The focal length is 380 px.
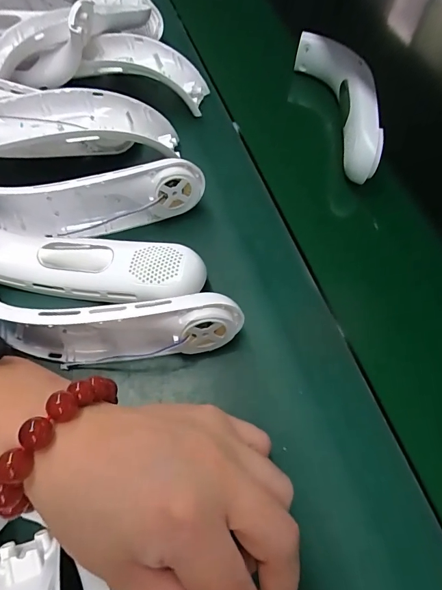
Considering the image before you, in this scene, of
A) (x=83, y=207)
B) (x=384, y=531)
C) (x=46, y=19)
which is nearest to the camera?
(x=384, y=531)

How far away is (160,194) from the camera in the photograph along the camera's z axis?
31.1 cm

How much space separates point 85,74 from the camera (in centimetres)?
39.0

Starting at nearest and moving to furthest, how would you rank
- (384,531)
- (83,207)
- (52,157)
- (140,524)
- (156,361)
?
(140,524), (384,531), (156,361), (83,207), (52,157)

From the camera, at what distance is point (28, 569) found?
20.3 cm

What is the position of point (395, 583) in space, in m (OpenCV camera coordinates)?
(0.097, 0.160, 0.213)

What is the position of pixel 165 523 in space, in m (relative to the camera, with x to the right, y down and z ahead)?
(-0.021, 0.086, 0.144)

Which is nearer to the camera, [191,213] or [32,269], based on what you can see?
[32,269]

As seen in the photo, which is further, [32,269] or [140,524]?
[32,269]

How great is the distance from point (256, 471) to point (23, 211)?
0.892 feet

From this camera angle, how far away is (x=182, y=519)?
0.474 feet

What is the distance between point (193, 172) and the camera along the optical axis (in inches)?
12.39

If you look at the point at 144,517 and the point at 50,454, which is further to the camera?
the point at 50,454

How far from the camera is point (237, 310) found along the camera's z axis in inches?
10.24

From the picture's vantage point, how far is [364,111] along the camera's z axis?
1.198 feet

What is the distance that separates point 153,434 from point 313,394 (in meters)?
0.137

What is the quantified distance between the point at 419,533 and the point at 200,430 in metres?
0.158

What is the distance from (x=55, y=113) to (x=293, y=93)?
11.46 inches

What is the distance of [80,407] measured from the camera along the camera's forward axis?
7.54 inches

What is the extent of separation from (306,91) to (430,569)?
18.72 inches

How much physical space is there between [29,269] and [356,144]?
0.308 m

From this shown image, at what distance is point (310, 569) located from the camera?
0.725 feet

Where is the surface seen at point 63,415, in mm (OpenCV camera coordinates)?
(-73, 56, 179)
